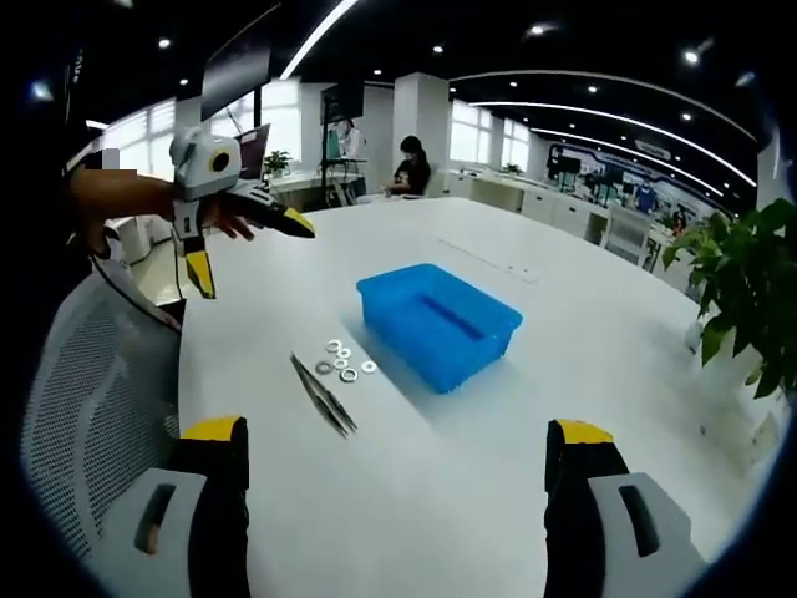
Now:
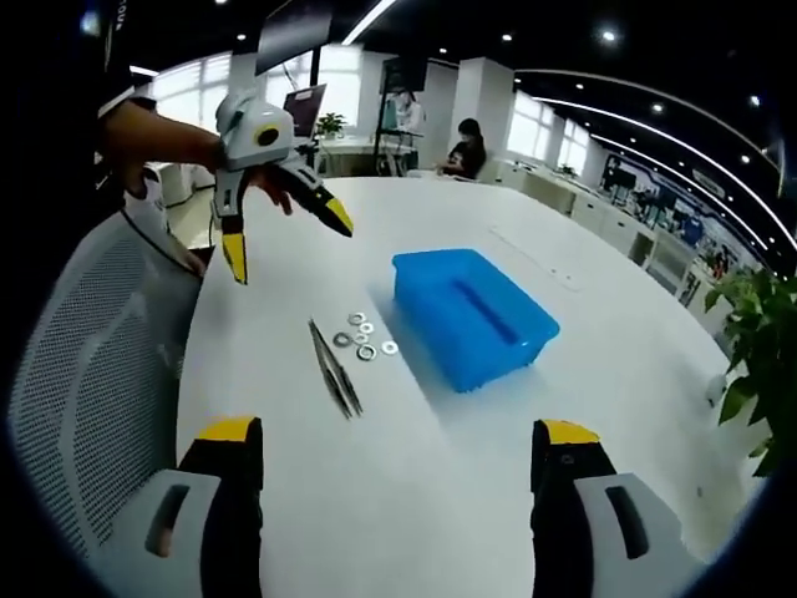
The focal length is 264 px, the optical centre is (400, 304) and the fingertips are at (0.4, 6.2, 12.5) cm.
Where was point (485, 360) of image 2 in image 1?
[459, 361]
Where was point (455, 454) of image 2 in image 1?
[448, 449]
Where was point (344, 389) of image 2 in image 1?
[336, 410]
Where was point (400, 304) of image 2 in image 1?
[371, 326]
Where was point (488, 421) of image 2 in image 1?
[473, 415]
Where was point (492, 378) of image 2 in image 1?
[469, 375]
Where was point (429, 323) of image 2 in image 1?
[400, 337]
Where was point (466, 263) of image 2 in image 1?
[426, 277]
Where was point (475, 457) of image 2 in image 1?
[467, 449]
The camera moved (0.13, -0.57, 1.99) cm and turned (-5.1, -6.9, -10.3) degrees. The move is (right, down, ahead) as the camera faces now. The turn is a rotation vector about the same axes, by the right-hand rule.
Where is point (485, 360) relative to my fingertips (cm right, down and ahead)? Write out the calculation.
Same point in image 1: (459, 361)
Lens distortion: too large to triangulate
Depth ≈ 19.3 cm
Right of the camera ≈ 6.5 cm
Down from the camera ≈ 4.3 cm
From the fingertips = (right, down, depth) - fingertips = (6.5, 4.3, 19.3) - (0.4, 6.2, 12.5) = (6.1, -1.9, 6.8) cm
Between the fingers? no
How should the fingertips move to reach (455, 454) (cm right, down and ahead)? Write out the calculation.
Same point in image 1: (448, 449)
Lens distortion: noticeable, but triangulation still works here
With the camera's turn undone = (448, 449) rotated by (5.1, 6.9, 10.3) degrees = (454, 432)
Parallax in y = 432 - 454 = -22 px
Pixels from centre = 432 - 304 = 128 px
Depth = (focal length · move down - pixels from centre · move ahead) / parallax = (264 · (-0.57) - 128 · 1.99) / (-22) = (-150.48 - 254.72) / (-22) = -405.2 / (-22) = 18.4 cm
Right of the camera ≈ 4.3 cm
Down from the camera ≈ 11.9 cm
From the fingertips = (right, down, depth) - fingertips = (4.3, 11.9, 18.4) - (0.4, 6.2, 12.5) = (3.9, 5.7, 5.9) cm
Between the fingers? no
